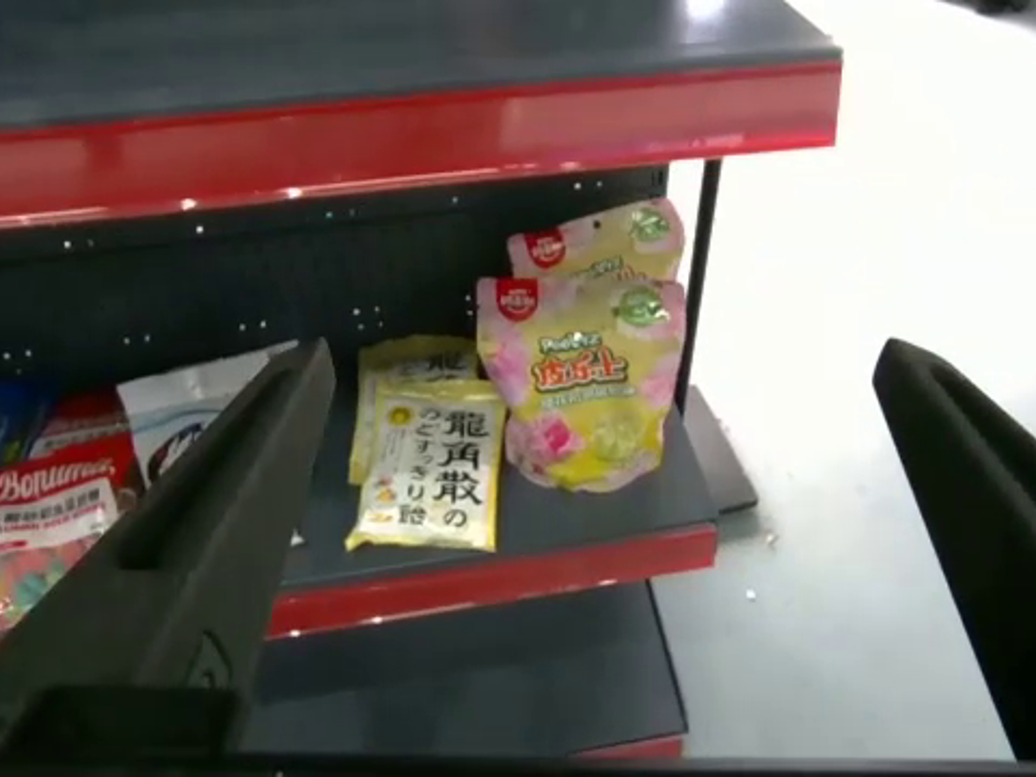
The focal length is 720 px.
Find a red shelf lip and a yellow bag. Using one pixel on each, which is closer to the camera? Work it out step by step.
Red shelf lip: at (249, 158), depth ≈ 30.9 cm
Yellow bag: at (430, 488), depth ≈ 64.3 cm
Compare the depths: 30.9 < 64.3
Answer: red shelf lip
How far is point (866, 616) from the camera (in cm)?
120.5
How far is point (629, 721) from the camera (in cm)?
94.5
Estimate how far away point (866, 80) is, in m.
2.27
